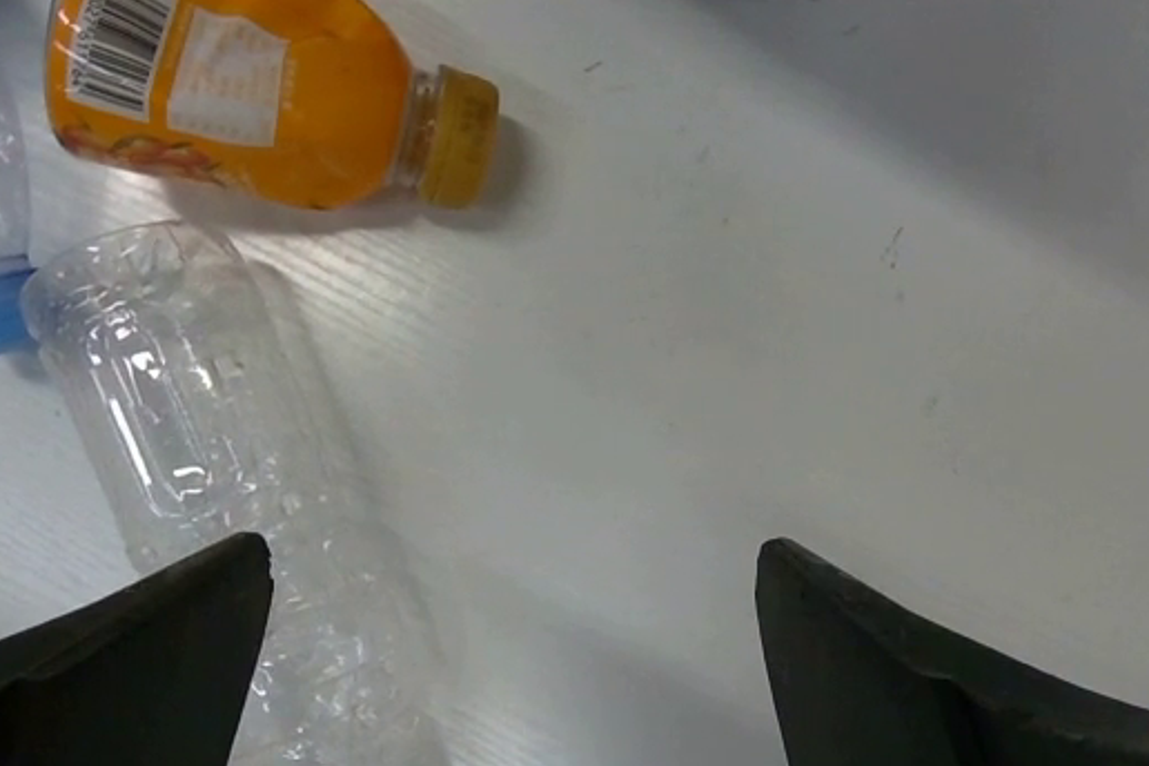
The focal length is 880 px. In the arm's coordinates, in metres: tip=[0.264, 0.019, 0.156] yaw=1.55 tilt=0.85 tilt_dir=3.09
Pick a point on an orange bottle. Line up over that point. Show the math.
Orange bottle: pixel (223, 72)
Spot straight below the gripper: (517, 492)
Gap right in the picture ≈ -0.074 m
Gap up in the picture ≈ 0.113 m
Picture right, in the arm's axes = (cos(yaw), sin(yaw)) = (cos(1.55), sin(1.55)) = (0.021, 1.000)
Picture up, in the arm's axes = (-sin(yaw), cos(yaw)) = (-1.000, 0.021)
Move = gap right × picture right + gap up × picture up = -0.074 × (0.021, 1.000) + 0.113 × (-1.000, 0.021) = (-0.115, -0.072) m
Target = tip + move = (0.264, 0.019) + (-0.115, -0.072) = (0.149, -0.053) m
Length of the move = √((-0.115)² + (-0.072)²) = 0.136 m
Lined up before the move (within 0.02 m)? 0.136 ≥ 0.02, so no
